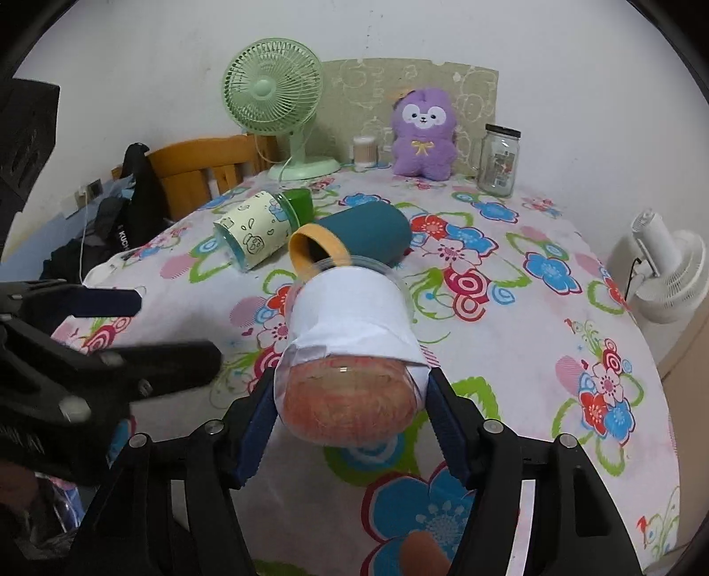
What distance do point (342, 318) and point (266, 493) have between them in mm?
105

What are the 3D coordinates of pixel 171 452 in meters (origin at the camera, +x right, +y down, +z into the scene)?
(-0.055, 0.046, 0.061)

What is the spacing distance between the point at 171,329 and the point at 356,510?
21.0cm

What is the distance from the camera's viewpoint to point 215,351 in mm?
97

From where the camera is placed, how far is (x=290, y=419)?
10.0 centimetres

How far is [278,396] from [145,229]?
1.02 meters

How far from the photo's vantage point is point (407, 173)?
0.52 m

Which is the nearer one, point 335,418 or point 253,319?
point 335,418

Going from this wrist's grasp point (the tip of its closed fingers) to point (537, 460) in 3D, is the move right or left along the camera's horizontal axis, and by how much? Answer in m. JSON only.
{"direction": "right", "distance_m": 0.055}

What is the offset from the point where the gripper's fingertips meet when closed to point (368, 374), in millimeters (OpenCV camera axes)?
(4, -12, -37)

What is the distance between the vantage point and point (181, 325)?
0.698 ft

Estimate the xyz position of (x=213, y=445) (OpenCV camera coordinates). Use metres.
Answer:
(-0.040, 0.041, 0.063)

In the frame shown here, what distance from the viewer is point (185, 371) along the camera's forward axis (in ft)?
0.28

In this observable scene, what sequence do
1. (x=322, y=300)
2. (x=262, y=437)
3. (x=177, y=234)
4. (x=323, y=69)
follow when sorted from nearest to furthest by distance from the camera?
(x=262, y=437) → (x=322, y=300) → (x=177, y=234) → (x=323, y=69)

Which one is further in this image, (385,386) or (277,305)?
(277,305)

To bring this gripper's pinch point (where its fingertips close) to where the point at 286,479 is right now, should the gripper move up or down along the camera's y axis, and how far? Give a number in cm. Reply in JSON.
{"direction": "down", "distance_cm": 5.8}

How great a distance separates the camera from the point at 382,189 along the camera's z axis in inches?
17.96

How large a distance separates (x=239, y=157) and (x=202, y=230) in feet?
1.43

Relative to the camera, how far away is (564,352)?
6.79 inches

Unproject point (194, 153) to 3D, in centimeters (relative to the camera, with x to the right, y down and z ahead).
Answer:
(-51.5, -48.8, 68.1)

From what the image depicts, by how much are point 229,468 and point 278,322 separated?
0.517 feet

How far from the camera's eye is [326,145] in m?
0.63

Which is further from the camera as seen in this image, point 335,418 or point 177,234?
point 177,234

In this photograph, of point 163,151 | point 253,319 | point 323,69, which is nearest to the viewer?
point 253,319

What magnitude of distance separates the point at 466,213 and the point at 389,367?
359 mm

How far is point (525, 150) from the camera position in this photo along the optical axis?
0.48 metres

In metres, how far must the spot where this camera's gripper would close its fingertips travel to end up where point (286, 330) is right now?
0.09
